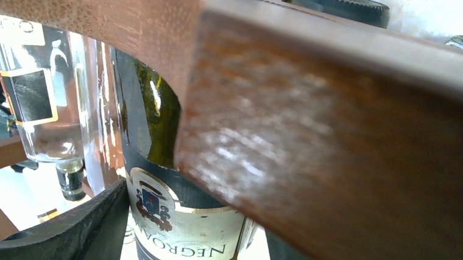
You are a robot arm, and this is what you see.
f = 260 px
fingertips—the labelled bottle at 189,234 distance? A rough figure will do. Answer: 5 cm
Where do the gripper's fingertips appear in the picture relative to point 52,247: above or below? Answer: above
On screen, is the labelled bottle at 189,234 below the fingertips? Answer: yes
